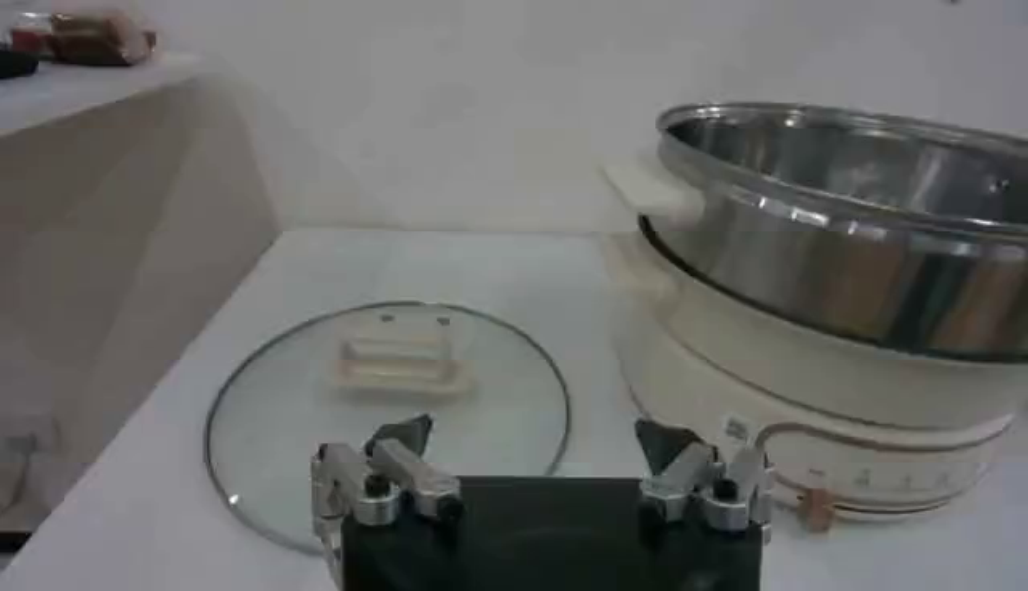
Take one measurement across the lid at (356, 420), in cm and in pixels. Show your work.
Real size: about 28.8 cm
Edges: (210, 471), (549, 355)
Apparent size = sqrt((549 - 210)^2 + (471 - 355)^2) = 358 px
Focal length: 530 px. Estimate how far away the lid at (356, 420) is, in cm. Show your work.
Distance = focal length * real size / apparent size = 530 * 28.8 / 358 = 42.6 cm
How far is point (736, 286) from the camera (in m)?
0.311
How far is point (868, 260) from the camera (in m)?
0.259
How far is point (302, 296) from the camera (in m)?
0.573
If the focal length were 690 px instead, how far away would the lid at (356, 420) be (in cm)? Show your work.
Distance = focal length * real size / apparent size = 690 * 28.8 / 358 = 55.5 cm
